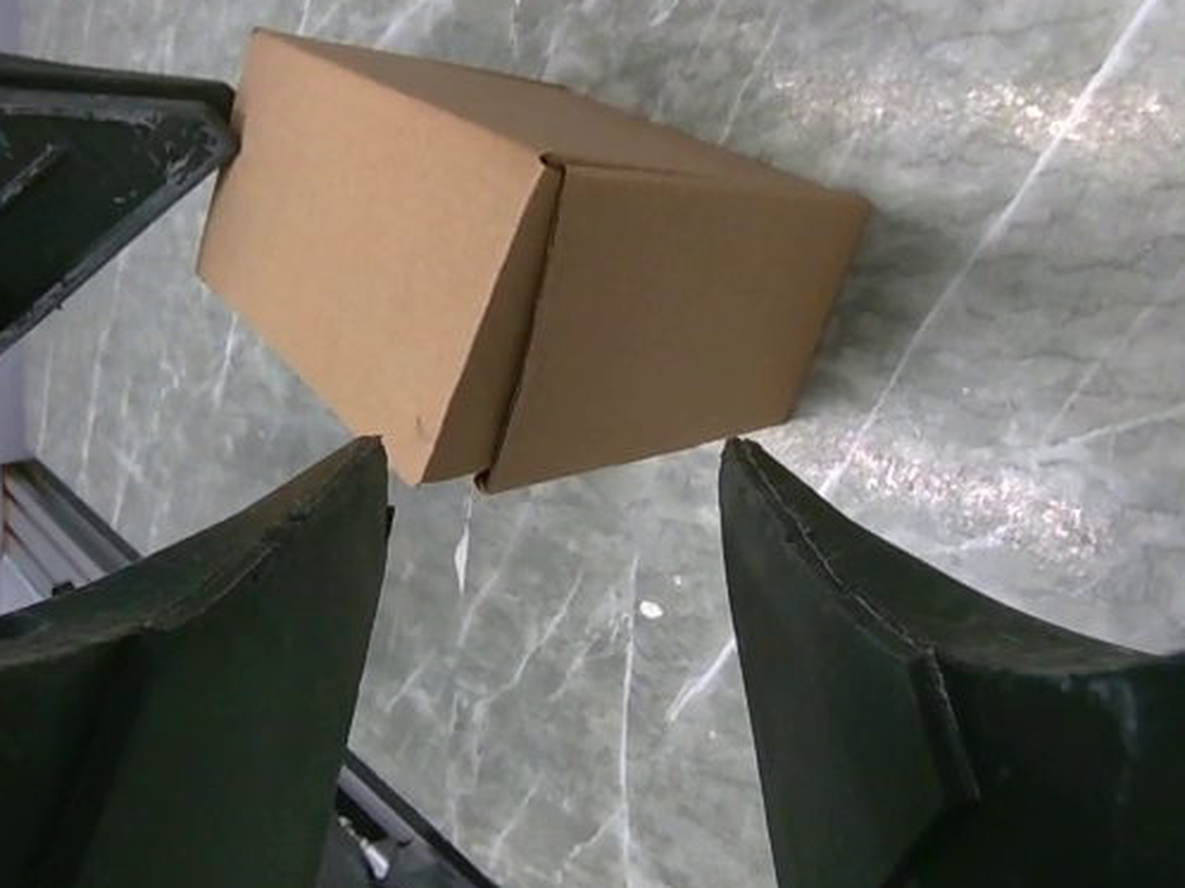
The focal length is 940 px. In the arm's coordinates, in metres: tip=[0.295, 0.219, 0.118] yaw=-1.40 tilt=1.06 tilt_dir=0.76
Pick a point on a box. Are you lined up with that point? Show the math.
Box: pixel (519, 279)
Going straight down, the gripper lands at: (874, 402)
Error right in the picture ≈ -0.007 m
Error up in the picture ≈ 0.030 m
Picture right, in the arm's axes = (cos(yaw), sin(yaw)) = (cos(-1.40), sin(-1.40)) = (0.170, -0.985)
Picture up, in the arm's axes = (-sin(yaw), cos(yaw)) = (0.985, 0.170)
Move = error right × picture right + error up × picture up = -0.007 × (0.170, -0.985) + 0.030 × (0.985, 0.170) = (0.028, 0.012) m
Target = tip + move = (0.295, 0.219) + (0.028, 0.012) = (0.323, 0.231) m
Length of the move = √(0.028² + 0.012²) = 0.030 m
Lined up (within 0.02 m)? 0.030 ≥ 0.02, so no
